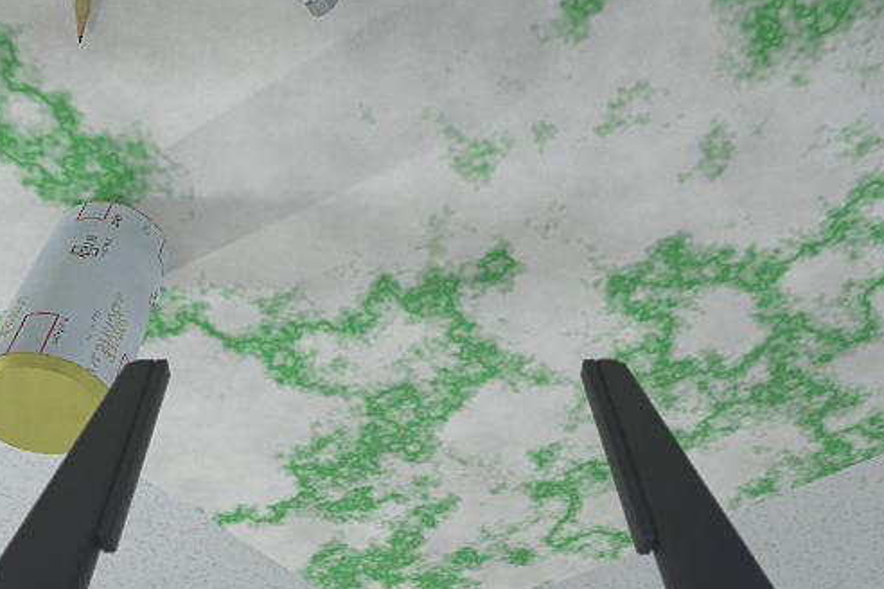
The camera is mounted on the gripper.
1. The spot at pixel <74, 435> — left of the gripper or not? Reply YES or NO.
YES
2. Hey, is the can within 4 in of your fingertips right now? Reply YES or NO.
NO
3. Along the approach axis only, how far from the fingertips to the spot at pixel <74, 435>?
approximately 5.4 in
